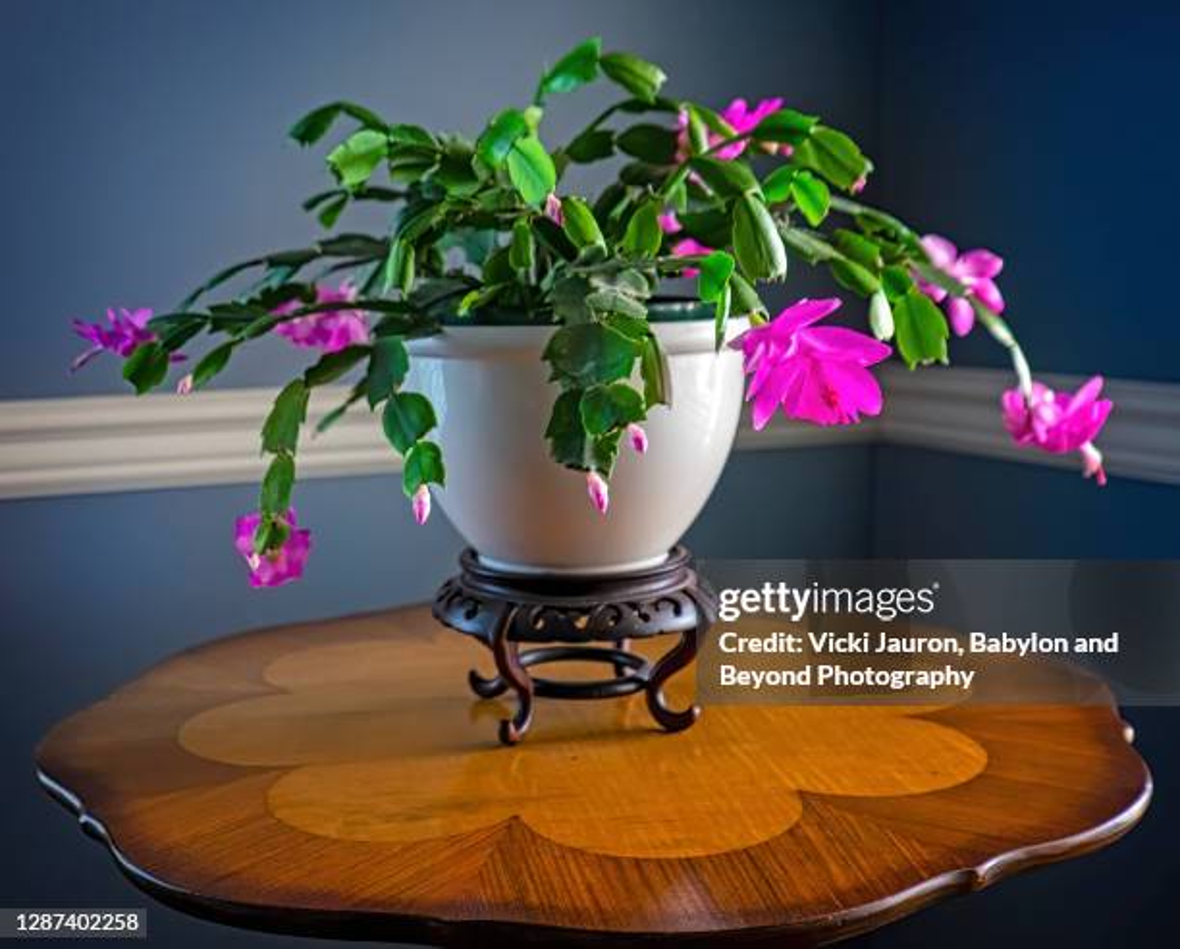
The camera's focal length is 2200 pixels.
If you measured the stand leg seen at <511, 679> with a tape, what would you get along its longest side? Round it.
7 cm

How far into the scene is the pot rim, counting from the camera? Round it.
113 cm

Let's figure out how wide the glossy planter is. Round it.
15 cm

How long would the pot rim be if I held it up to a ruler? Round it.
18 cm

